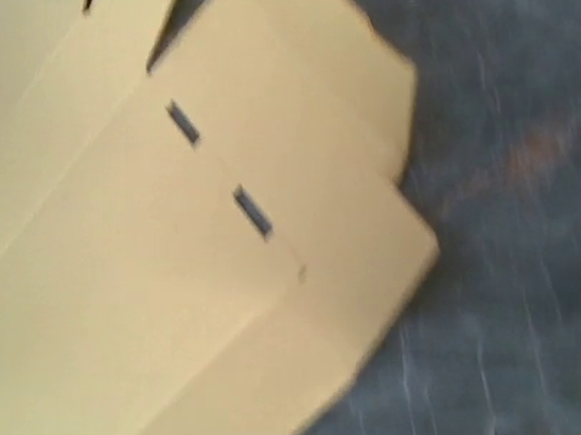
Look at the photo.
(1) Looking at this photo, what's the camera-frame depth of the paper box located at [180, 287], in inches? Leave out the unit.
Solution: 7.7
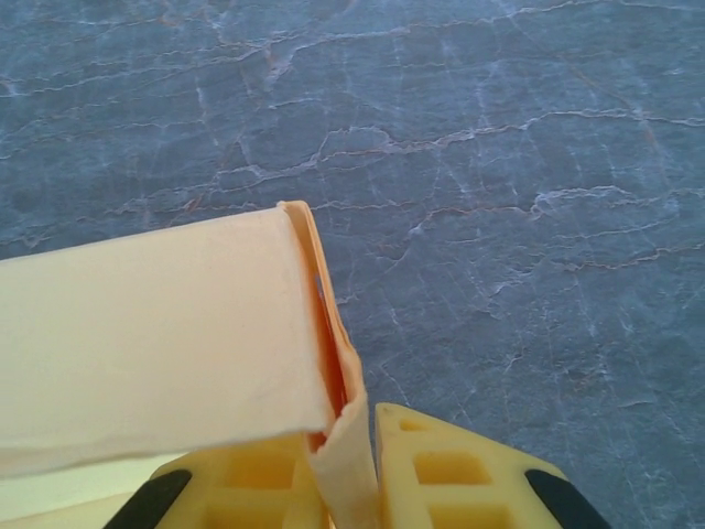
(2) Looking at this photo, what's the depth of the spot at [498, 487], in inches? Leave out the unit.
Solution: 2.4
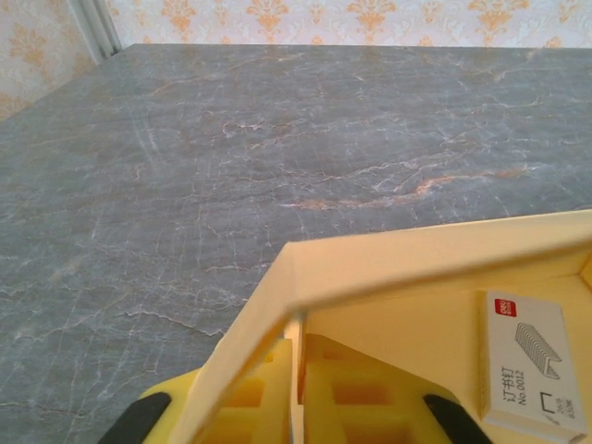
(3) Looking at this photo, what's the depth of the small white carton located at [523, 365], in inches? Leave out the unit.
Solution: 5.9
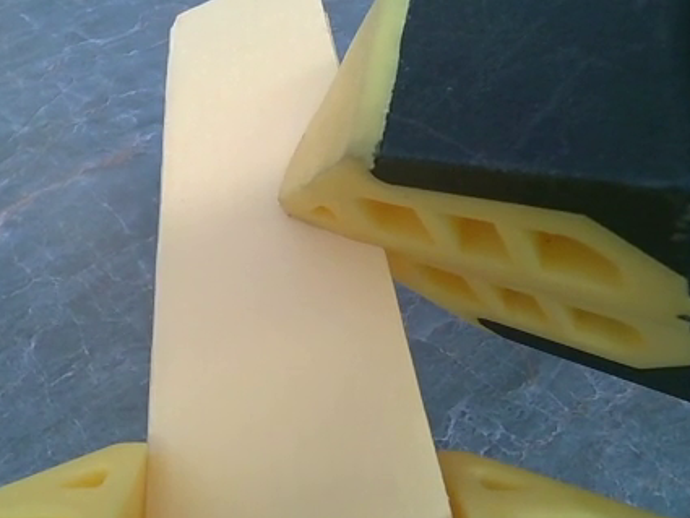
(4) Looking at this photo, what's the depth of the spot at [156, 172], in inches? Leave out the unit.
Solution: 10.9
